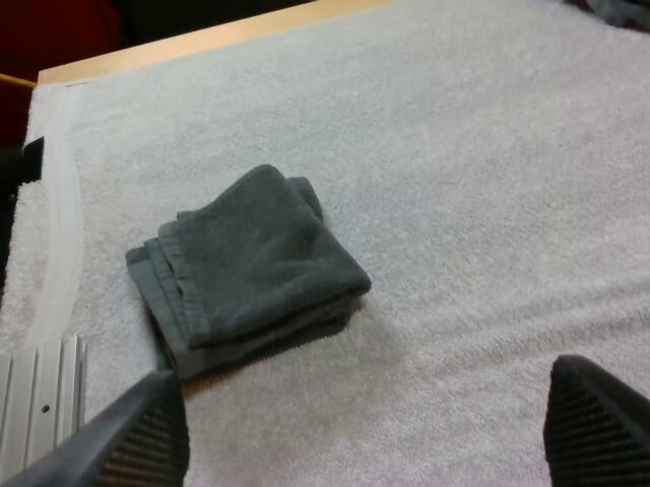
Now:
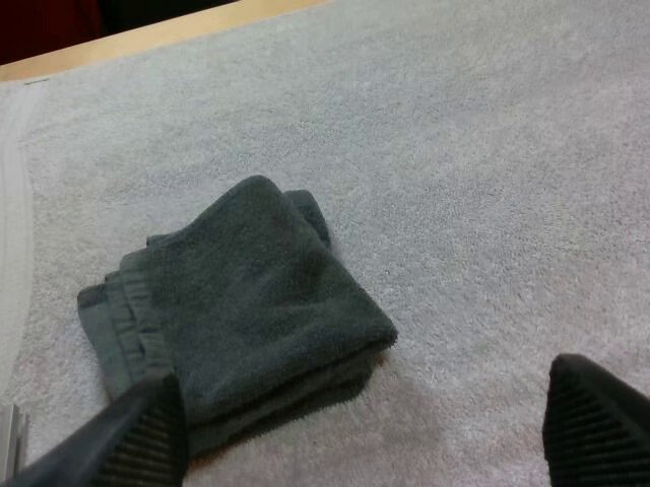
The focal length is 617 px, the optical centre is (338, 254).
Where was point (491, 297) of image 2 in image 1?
[445, 261]
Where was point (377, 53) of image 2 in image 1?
[365, 66]
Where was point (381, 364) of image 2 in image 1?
[359, 309]
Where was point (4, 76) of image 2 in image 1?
[47, 79]
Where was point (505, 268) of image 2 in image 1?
[458, 239]
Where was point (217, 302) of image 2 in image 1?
[235, 260]
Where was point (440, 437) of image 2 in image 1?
[400, 359]
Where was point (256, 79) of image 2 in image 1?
[264, 86]
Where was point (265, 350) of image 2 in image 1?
[272, 292]
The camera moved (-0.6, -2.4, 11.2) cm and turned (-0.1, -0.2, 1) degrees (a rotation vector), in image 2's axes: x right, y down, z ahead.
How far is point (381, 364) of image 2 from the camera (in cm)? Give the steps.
Same point in image 1: (359, 309)
Lens distortion: small
Corrected for the turn = (359, 309) rotated by (0.1, 0.2, -1) degrees = (362, 308)
Shift in y = 308 − 364 = -56 px
Pixels from centre = 308 − 254 = 54 px
Depth = (focal length × move down − pixels from centre × move ahead) ÷ shift = (617 × (-2.4) − 54 × 11.2) ÷ (-56) = (-1480.8 − 604.8) ÷ (-56) = -2085.6 ÷ (-56) = 37.2 cm
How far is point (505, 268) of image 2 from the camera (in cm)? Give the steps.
Same point in image 1: (458, 239)
Lens distortion: small
Corrected for the turn = (458, 239) rotated by (0.1, 0.2, -1) degrees = (460, 236)
Shift in x = 460 − 505 = -45 px
Pixels from centre = 460 − 338 = 122 px
Depth = (focal length × move right − pixels from centre × move ahead) ÷ shift = (617 × (-0.6) − 122 × 11.2) ÷ (-45) = (-370.2 − 1366.4) ÷ (-45) = -1736.6 ÷ (-45) = 38.6 cm
